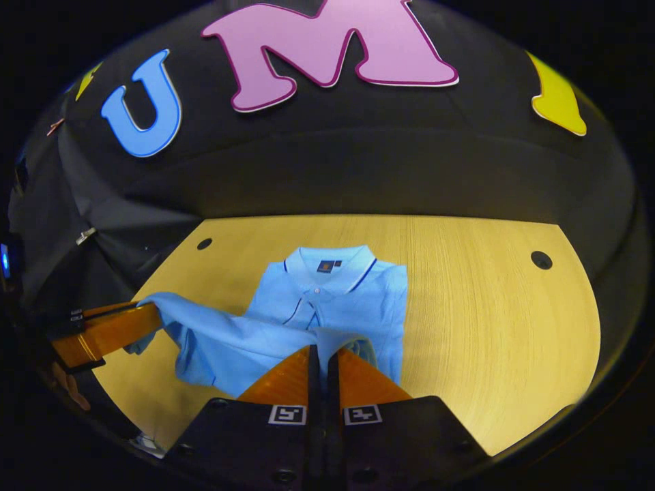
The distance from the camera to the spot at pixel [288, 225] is 56.0 centimetres.
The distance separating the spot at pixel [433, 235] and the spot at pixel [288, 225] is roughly 35.3 centimetres.
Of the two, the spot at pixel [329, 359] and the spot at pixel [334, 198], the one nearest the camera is the spot at pixel [329, 359].
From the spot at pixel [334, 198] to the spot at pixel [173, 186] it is 45.5 centimetres.
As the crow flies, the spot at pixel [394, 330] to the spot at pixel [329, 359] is 19.5 centimetres.
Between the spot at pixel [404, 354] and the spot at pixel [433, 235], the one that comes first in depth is the spot at pixel [404, 354].
